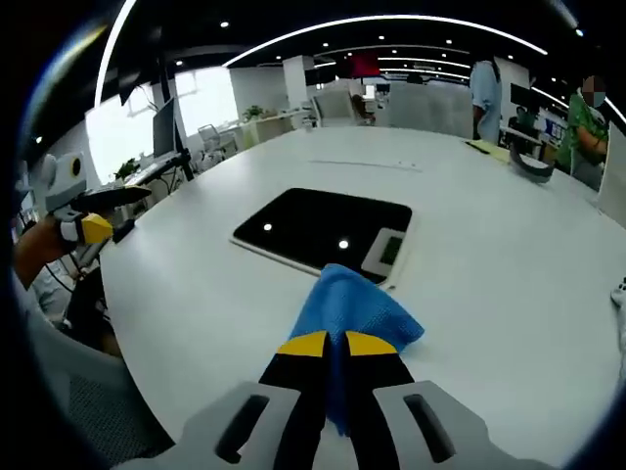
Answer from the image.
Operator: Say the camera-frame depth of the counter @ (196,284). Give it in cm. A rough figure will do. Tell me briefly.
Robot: The counter @ (196,284) appears at a camera distance of 22 centimetres.
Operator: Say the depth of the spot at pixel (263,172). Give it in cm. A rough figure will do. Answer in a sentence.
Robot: The spot at pixel (263,172) appears at a camera distance of 51 centimetres.
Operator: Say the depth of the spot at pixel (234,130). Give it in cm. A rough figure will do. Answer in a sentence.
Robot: The spot at pixel (234,130) appears at a camera distance of 353 centimetres.
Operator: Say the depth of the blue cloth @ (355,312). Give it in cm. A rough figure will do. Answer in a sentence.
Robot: The blue cloth @ (355,312) appears at a camera distance of 12 centimetres.
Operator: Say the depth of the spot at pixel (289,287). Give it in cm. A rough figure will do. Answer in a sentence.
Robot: The spot at pixel (289,287) appears at a camera distance of 21 centimetres.
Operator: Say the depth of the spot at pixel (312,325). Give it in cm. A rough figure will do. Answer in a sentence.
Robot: The spot at pixel (312,325) appears at a camera distance of 13 centimetres.
